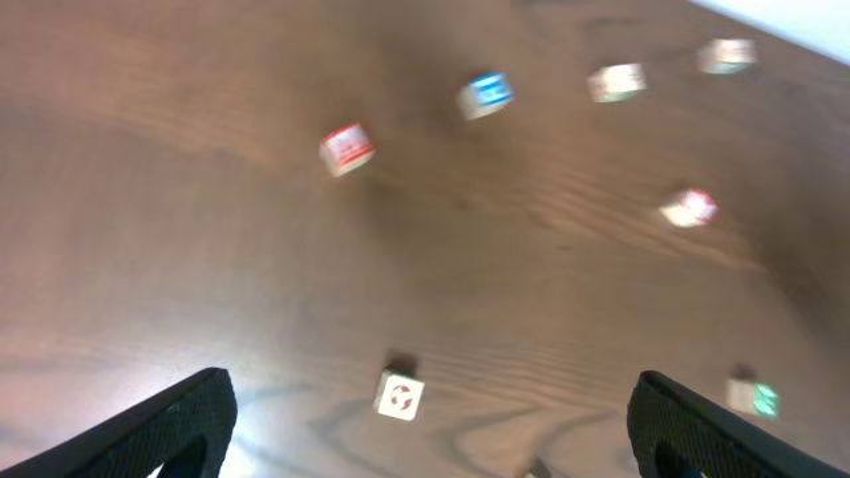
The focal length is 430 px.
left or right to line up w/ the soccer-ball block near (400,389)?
left
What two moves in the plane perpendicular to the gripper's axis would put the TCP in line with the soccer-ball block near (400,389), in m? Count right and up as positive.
-0.023, -0.197
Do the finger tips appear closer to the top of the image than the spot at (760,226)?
no
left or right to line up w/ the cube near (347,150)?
left
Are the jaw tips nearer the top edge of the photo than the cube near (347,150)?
no
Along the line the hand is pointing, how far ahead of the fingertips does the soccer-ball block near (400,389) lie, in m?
0.195
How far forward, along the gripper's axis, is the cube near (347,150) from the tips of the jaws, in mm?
297
